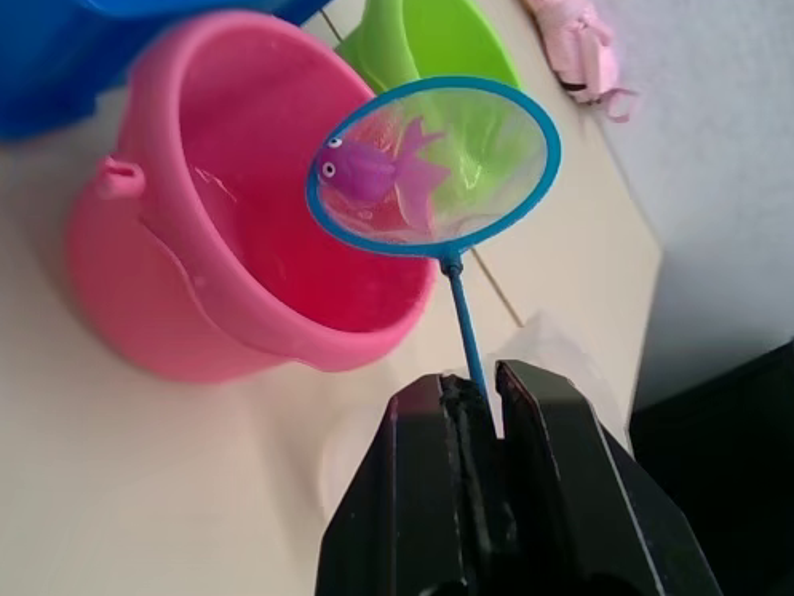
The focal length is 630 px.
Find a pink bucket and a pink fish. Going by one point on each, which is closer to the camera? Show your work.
Pink bucket: at (206, 274), depth ~ 16.0 cm
Pink fish: at (363, 171), depth ~ 18.6 cm
Depths: 16.0 < 18.6
Answer: pink bucket
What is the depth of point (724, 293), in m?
0.84
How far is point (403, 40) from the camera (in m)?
0.26
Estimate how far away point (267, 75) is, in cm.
20.6
